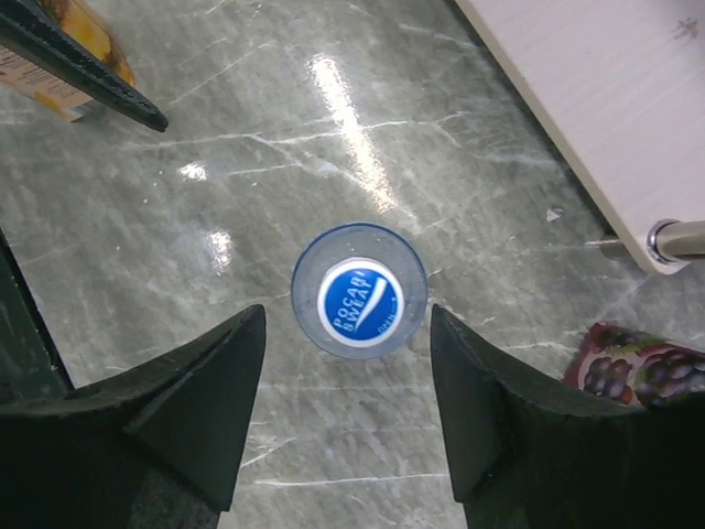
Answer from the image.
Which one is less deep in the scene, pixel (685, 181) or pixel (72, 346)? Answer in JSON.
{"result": "pixel (685, 181)"}

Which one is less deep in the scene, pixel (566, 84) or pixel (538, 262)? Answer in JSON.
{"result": "pixel (566, 84)"}

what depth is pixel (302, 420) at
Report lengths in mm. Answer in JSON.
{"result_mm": 354}

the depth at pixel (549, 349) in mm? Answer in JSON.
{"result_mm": 354}

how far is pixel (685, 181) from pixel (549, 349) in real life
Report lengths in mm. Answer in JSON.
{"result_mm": 156}

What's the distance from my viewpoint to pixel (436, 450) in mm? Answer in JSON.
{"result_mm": 354}

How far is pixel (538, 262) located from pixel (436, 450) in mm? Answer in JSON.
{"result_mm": 174}

